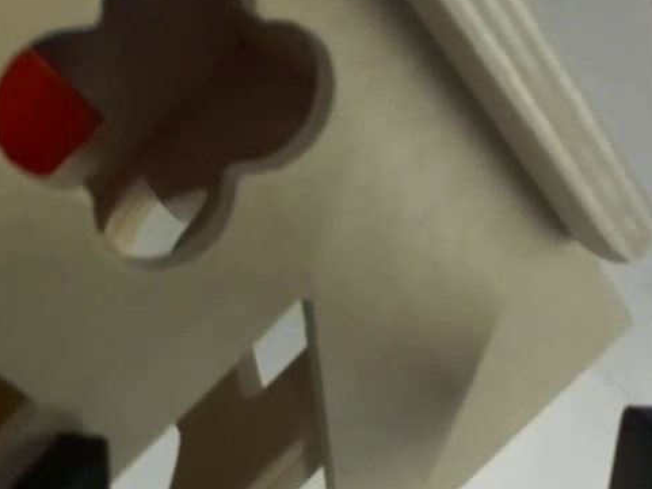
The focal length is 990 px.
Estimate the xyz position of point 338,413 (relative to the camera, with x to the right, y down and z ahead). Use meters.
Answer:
(0.002, 0.026, 0.152)

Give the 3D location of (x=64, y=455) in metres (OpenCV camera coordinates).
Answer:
(-0.035, 0.028, 0.129)

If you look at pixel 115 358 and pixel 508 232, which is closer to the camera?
pixel 115 358

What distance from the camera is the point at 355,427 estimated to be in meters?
0.155

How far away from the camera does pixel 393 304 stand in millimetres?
149

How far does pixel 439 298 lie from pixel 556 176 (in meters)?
0.024

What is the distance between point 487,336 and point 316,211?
0.040 metres

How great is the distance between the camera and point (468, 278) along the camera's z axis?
0.153 metres

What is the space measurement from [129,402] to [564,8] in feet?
0.616

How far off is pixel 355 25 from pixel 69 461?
0.220 feet

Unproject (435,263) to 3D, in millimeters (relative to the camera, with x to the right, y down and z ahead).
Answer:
(15, 3, 149)

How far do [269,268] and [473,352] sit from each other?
0.041m

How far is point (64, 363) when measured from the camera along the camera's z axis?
0.413ft

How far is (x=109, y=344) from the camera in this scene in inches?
5.04

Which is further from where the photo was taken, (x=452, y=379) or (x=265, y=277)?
(x=452, y=379)

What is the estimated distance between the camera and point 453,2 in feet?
0.405

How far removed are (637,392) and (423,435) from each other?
239 mm

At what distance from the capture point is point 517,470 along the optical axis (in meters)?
0.392

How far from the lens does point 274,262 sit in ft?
0.445

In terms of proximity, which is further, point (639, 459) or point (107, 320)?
point (639, 459)

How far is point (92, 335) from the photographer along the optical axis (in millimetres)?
126
